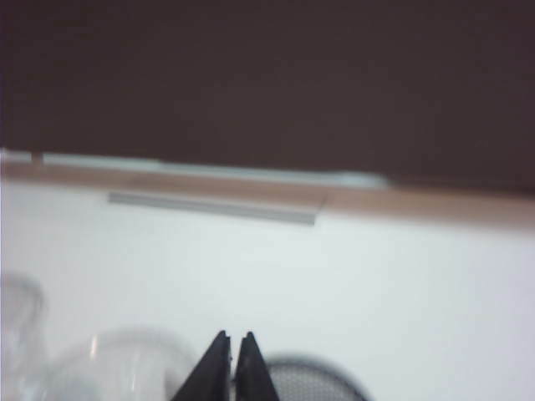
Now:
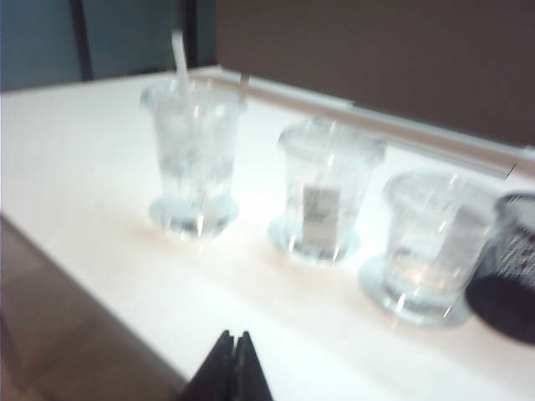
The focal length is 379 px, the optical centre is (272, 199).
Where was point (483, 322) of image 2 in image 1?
out of view
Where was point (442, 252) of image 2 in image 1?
out of view
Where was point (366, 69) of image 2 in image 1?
[160, 125]
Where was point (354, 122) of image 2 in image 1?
[159, 187]
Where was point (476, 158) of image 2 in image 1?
[288, 200]
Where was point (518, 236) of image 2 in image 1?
out of view
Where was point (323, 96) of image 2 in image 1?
[129, 160]
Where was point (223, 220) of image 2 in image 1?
out of view
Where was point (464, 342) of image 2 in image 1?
out of view
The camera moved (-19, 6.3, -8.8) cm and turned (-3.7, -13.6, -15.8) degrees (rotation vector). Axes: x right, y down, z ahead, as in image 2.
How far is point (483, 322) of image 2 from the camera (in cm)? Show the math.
Same point in image 1: out of view, so can't triangulate
Depth by eye ≈ 32.4 cm
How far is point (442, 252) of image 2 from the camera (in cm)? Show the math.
Same point in image 1: out of view, so can't triangulate
Depth by eye ≈ 27.3 cm
